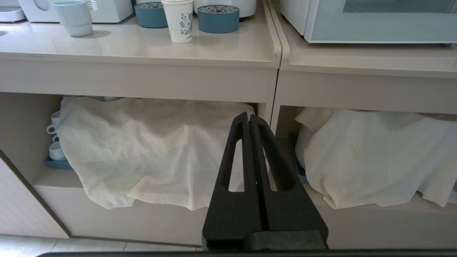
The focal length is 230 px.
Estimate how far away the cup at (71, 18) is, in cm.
54.2
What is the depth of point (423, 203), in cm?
79.1
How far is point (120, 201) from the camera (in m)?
0.817
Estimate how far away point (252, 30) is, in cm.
65.8
